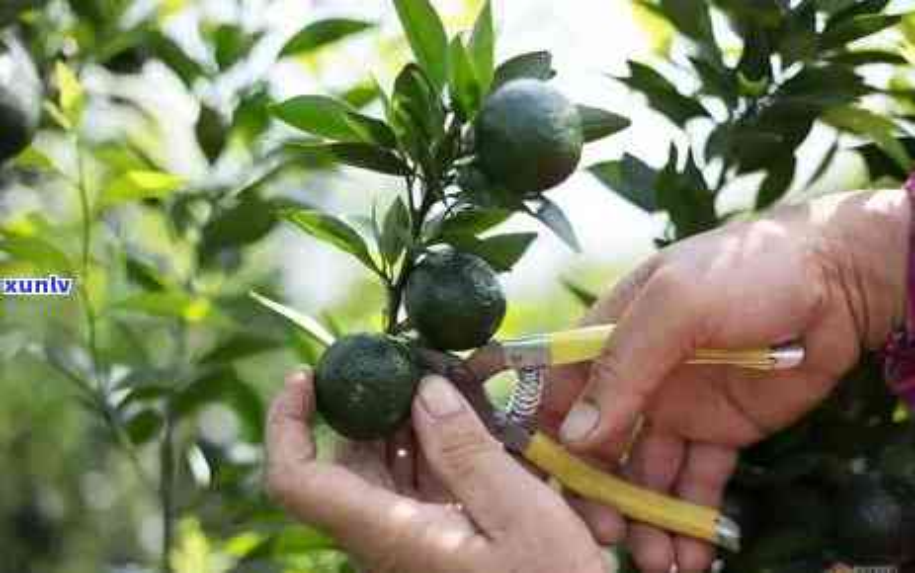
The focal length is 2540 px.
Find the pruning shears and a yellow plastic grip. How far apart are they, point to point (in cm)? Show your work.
Pruning shears: at (568, 463), depth ≈ 105.4 cm
Yellow plastic grip: at (601, 332), depth ≈ 104.1 cm
Offset across the image ≈ 5.6 cm
Depth offset = 105.4 - 104.1 = 1.3 cm
Total distance = √(offset across the image² + depth offset²) = √(5.6² + 1.3²) = 5.7 cm
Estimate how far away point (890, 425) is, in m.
1.134
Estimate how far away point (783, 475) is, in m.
1.110
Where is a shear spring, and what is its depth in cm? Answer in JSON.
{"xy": [526, 398], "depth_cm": 103.5}
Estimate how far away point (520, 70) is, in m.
1.025
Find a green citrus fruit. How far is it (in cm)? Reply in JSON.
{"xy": [528, 137], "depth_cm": 96.7}
